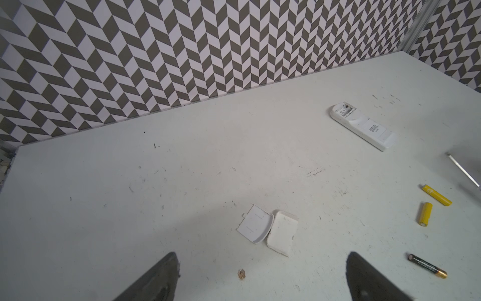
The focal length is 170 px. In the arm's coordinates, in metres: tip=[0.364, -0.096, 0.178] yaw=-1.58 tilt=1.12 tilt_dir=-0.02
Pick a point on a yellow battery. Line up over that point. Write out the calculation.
Yellow battery: pixel (426, 188)
Going straight down, the gripper lands at: (255, 286)
Error right in the image ≈ 0.309 m
Error up in the image ≈ 0.134 m
Image right, in the arm's axes = (cos(yaw), sin(yaw)) = (cos(-1.58), sin(-1.58)) = (-0.009, -1.000)
Image up, in the arm's axes = (-sin(yaw), cos(yaw)) = (1.000, -0.009)
Move = error right × image right + error up × image up = 0.309 × (-0.009, -1.000) + 0.134 × (1.000, -0.009) = (0.131, -0.310) m
New position = tip + move = (0.364, -0.096) + (0.131, -0.310) = (0.495, -0.406) m
Distance to move = √(0.131² + (-0.310)²) = 0.337 m
Lined up already (within 0.02 m)? 0.337 ≥ 0.02, so no
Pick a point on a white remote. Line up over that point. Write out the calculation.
White remote: pixel (348, 115)
Going straight down, the gripper lands at: (255, 286)
Error right in the image ≈ 0.216 m
Error up in the image ≈ 0.303 m
Image right, in the arm's axes = (cos(yaw), sin(yaw)) = (cos(-1.58), sin(-1.58)) = (-0.009, -1.000)
Image up, in the arm's axes = (-sin(yaw), cos(yaw)) = (1.000, -0.009)
Move = error right × image right + error up × image up = 0.216 × (-0.009, -1.000) + 0.303 × (1.000, -0.009) = (0.301, -0.219) m
New position = tip + move = (0.364, -0.096) + (0.301, -0.219) = (0.665, -0.315) m
Distance to move = √(0.301² + (-0.219)²) = 0.372 m
Lined up already (within 0.02 m)? 0.372 ≥ 0.02, so no
